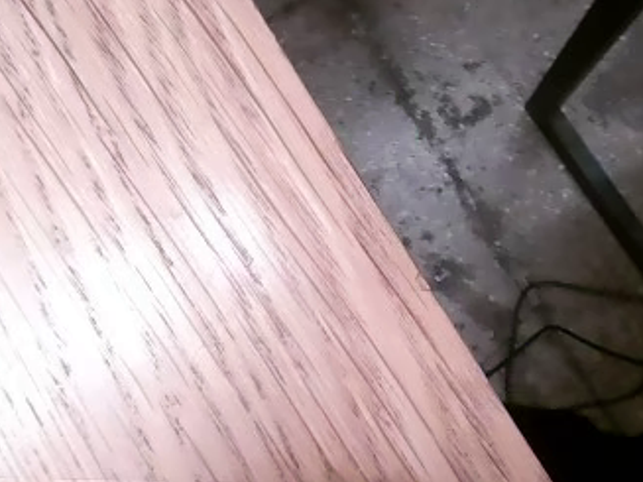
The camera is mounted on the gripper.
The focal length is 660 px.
Question: checking depth order, the surface at <417, 36> or the surface at <250, 99> nearer the camera? Answer in a sentence.
Answer: Of the surface at <417, 36> and the surface at <250, 99>, nearest the camera position is the surface at <250, 99>.

Question: Need depth of the surface at <514, 2> from the camera. Answer in mm. Answer in a sentence.
Answer: From the viewpoint of this photo, the surface at <514, 2> is 463 mm away.

Question: What distance is there between the surface at <417, 36> and the surface at <323, 305> in mm? Answer in a sentence.
Answer: Measured point to point, the surface at <417, 36> and the surface at <323, 305> are 400 mm apart.

Question: Let me know the depth of the surface at <2, 357>. Answer in mm. Answer in a sentence.
Answer: The picture puts the surface at <2, 357> at a depth of 97 mm.

Question: Can you tell how far the surface at <238, 353> is from the camera in mm? Answer in a sentence.
Answer: In this image, the depth of the surface at <238, 353> is roughly 97 mm.

